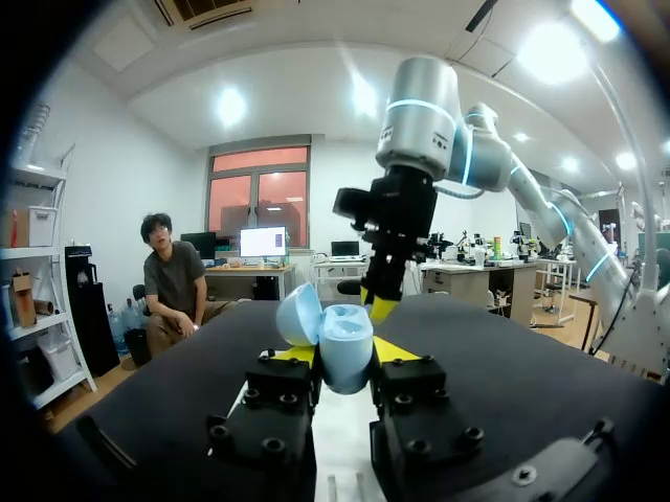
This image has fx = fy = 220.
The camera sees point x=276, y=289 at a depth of 2.09 meters.
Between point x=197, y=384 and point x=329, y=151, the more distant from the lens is point x=329, y=151.
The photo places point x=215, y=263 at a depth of 2.00 meters.
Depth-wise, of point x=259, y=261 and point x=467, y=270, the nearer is point x=467, y=270.
